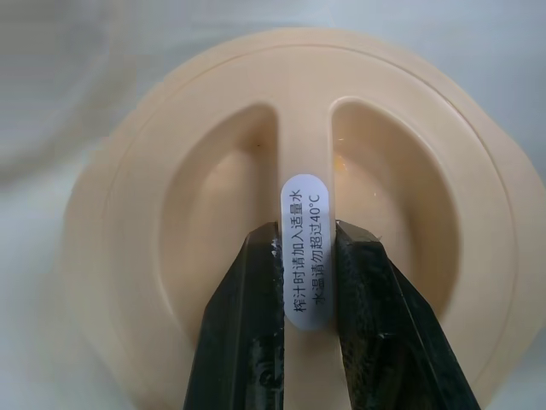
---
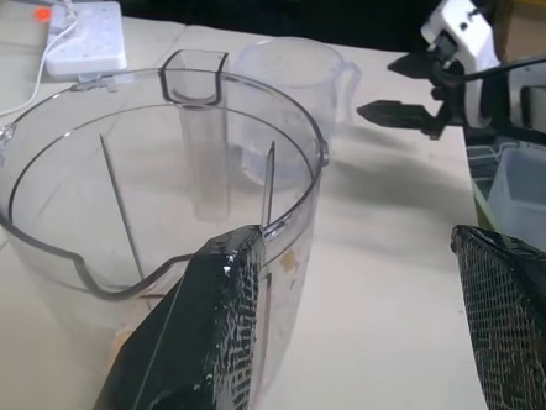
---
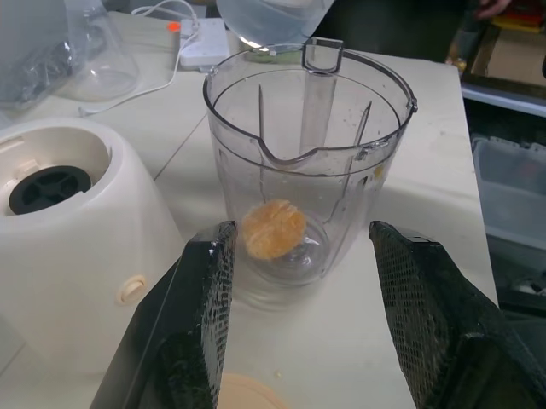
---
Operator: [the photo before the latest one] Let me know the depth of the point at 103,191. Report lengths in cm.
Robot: 25.6
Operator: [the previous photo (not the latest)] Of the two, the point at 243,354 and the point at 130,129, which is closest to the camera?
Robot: point at 243,354
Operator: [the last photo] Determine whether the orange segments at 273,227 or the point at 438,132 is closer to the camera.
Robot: orange segments at 273,227
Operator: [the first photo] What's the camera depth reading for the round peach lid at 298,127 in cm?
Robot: 9.8
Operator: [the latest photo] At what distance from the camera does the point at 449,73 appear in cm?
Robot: 67.8
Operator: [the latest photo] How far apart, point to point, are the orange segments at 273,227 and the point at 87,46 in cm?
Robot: 45.5
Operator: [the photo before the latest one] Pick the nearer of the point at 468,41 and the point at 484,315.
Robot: point at 484,315
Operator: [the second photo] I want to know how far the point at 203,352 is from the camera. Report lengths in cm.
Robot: 6.1
